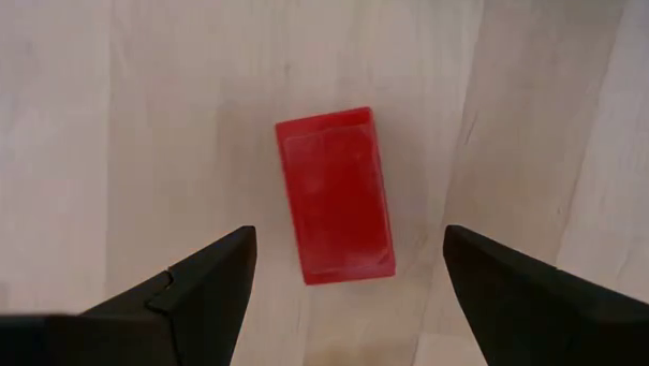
distance camera point 578,41
I need it in centimetres. Digits only.
12.6
Give the depth of point 5,243 relative to the camera. I need it in centimetres. Digits only.
15.5
What distance is point 223,262 from the camera at in centimetres? Digits only.
7.9
For this image, is point 168,108 less than 7 cm away from the camera? Yes or no?
No
Find the depth of point 340,16. I need it in centimetres. Digits only.
13.0
What distance is point 371,64 from the camera at in centimetres? Digits only.
13.2
Determine whether point 167,22 is located at a distance greater than 9 cm from the camera. Yes or no?
Yes
